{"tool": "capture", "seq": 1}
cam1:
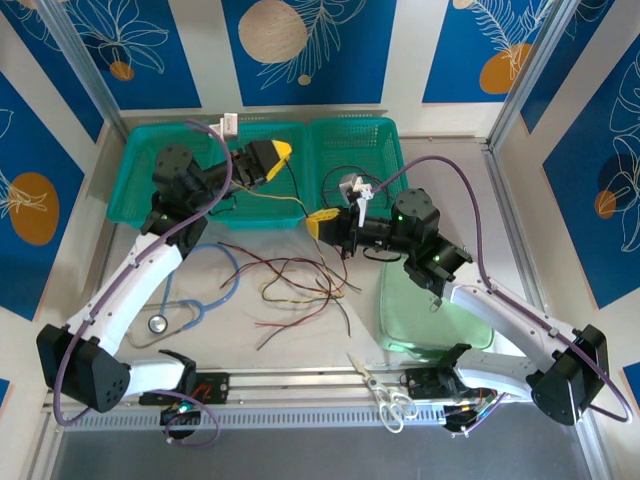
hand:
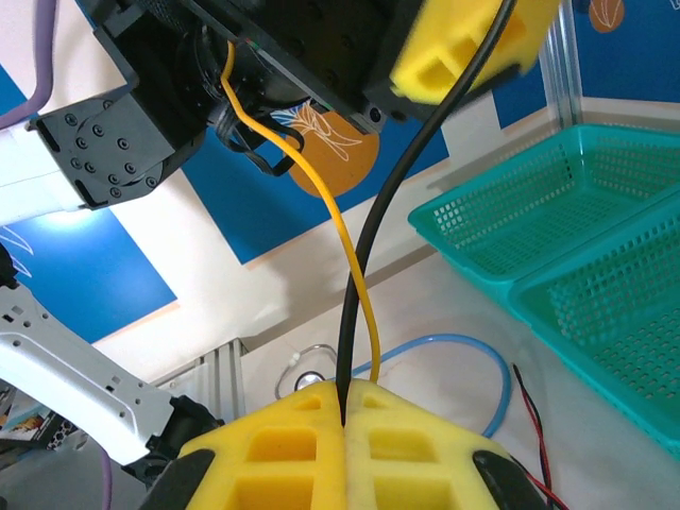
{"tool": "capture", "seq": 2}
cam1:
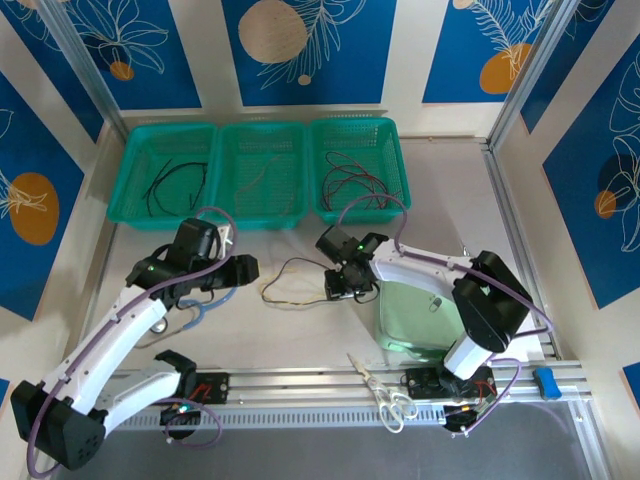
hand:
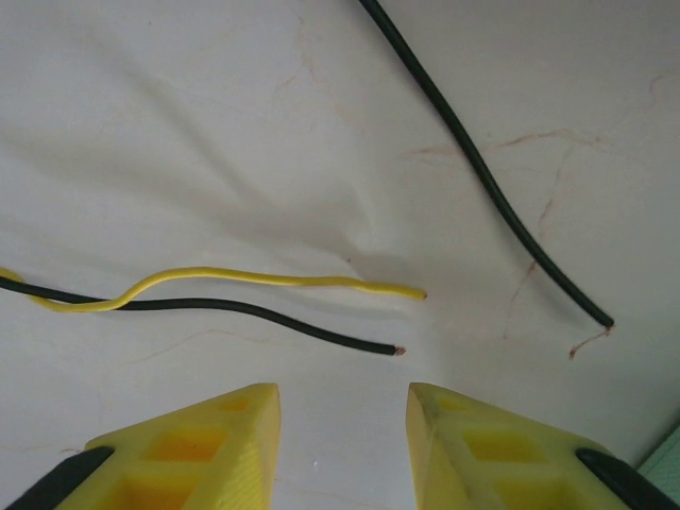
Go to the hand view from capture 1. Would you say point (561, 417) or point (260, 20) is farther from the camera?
point (561, 417)

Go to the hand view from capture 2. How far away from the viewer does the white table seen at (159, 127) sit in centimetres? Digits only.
12.2

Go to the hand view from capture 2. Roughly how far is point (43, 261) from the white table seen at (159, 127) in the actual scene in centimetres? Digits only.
6.9

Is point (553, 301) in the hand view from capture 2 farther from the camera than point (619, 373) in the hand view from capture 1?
No.

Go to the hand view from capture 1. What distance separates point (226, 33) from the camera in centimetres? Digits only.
13.9

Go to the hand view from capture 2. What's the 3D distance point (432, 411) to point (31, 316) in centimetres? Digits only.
15.4

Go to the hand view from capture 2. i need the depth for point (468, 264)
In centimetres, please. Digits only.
11.9

